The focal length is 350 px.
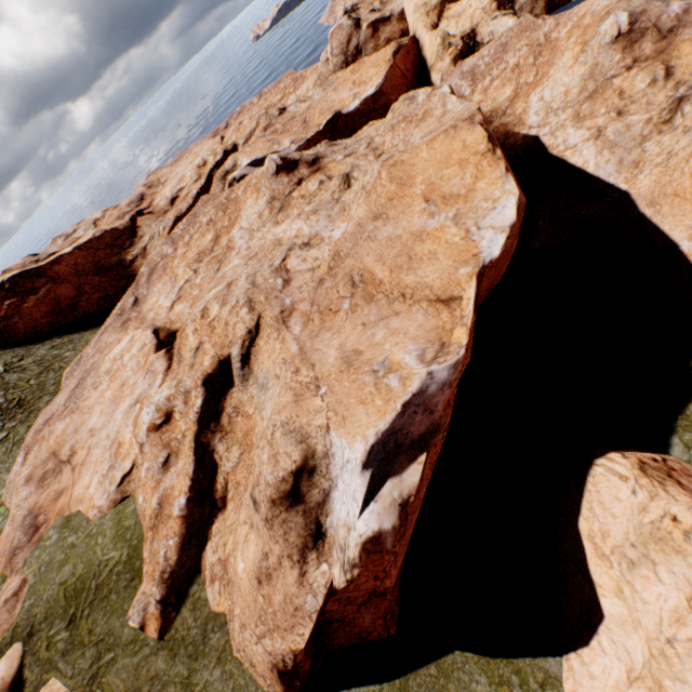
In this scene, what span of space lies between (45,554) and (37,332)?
102 feet

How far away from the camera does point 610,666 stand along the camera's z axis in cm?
1056

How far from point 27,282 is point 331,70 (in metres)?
54.1

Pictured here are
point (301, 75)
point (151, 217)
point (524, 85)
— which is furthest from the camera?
point (301, 75)

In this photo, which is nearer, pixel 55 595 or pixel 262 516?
pixel 262 516

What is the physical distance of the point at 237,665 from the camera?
13.9 m

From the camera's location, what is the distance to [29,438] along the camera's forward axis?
83.9 ft

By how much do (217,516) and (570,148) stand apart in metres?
32.8

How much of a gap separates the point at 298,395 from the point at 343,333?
4.05m

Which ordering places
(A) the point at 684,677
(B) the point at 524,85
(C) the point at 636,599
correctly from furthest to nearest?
(B) the point at 524,85, (C) the point at 636,599, (A) the point at 684,677

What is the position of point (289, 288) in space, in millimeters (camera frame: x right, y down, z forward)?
(-3361, -3425, 20484)

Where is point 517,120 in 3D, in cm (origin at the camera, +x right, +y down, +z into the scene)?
(1453, -1912, 2934)

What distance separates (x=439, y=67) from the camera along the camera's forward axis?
38.8 m

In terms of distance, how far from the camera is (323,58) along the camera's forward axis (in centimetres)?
5784

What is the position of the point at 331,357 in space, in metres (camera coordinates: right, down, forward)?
(-0.66, 0.51, 15.53)

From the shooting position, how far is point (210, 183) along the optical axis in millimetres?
47312

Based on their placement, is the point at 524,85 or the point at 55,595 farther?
the point at 524,85

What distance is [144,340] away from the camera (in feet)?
87.5

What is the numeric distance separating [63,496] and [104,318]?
25475mm

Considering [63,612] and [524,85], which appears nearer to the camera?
[63,612]

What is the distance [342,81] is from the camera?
4478 cm

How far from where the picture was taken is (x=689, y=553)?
1072cm

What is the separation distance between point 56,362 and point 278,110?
42.0m
